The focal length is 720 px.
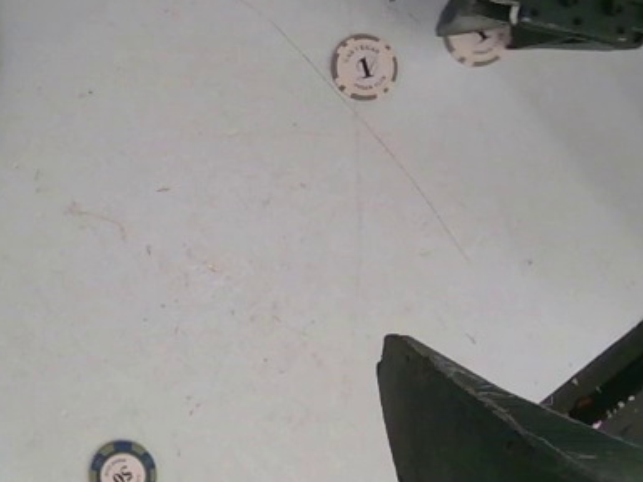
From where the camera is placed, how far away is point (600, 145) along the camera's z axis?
1.585ft

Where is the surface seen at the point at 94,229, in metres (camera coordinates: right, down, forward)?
(-0.137, -0.007, 0.417)

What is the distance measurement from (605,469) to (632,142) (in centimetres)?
43.9

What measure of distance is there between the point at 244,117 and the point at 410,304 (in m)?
0.152

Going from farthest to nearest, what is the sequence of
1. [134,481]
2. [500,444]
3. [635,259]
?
[635,259] → [134,481] → [500,444]

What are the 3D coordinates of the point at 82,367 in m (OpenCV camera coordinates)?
(-0.143, 0.076, 0.410)

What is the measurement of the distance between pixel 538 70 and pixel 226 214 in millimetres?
213

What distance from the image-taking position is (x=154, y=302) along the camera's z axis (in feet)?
1.383

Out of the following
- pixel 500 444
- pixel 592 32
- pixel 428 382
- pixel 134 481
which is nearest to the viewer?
pixel 500 444

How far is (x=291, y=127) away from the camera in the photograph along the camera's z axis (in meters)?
0.445

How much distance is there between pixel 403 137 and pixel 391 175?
0.081 feet

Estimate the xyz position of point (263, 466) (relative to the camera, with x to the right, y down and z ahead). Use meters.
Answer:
(-0.036, 0.136, 0.428)

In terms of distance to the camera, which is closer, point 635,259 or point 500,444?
point 500,444

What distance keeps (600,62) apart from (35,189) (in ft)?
1.170

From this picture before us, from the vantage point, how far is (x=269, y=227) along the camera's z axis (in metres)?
0.439

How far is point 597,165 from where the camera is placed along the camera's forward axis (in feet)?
1.581

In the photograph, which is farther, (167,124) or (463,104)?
(463,104)

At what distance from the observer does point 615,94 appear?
48.7cm

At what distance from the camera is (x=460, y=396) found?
11.1cm

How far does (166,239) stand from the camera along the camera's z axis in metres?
0.426

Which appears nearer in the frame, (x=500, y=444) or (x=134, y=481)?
(x=500, y=444)

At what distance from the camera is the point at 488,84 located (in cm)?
47.2

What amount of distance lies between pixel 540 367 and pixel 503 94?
0.555 feet
